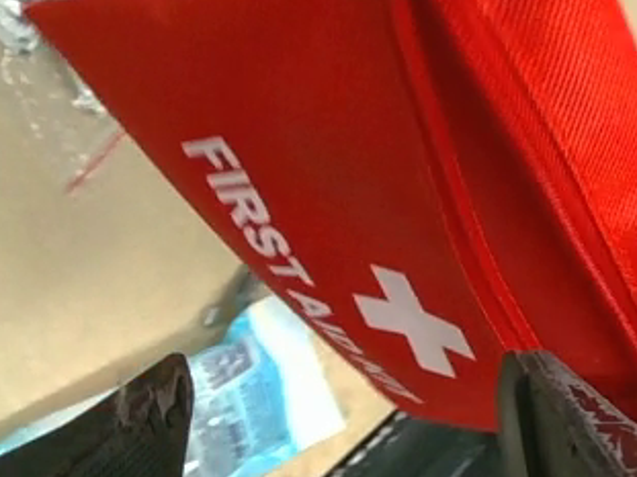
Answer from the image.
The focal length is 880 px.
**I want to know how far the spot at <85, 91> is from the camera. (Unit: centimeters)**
Looks like 39.9cm.

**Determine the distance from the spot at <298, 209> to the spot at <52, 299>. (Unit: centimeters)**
Somewhere around 22.8cm.

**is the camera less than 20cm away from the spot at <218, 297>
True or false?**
False.

